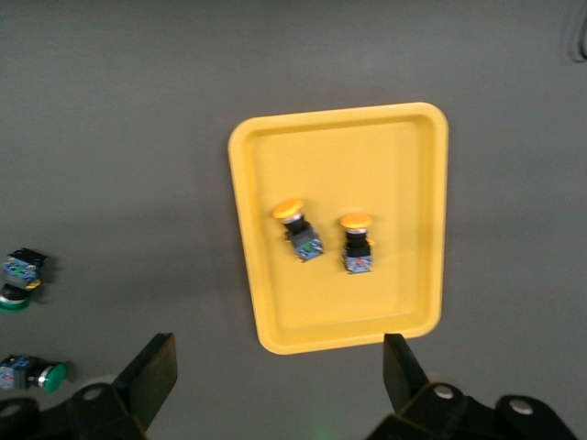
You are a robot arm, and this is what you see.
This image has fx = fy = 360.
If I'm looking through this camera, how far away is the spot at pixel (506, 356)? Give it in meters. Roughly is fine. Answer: 0.59 meters
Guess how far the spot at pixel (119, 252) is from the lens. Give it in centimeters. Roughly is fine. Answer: 48 centimeters
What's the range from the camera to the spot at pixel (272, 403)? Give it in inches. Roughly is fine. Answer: 23 inches
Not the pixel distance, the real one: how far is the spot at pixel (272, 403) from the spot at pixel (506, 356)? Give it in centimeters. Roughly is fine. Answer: 40 centimeters
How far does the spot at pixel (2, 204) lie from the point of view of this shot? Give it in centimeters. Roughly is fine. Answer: 45 centimeters
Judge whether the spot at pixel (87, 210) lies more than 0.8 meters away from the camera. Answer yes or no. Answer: No
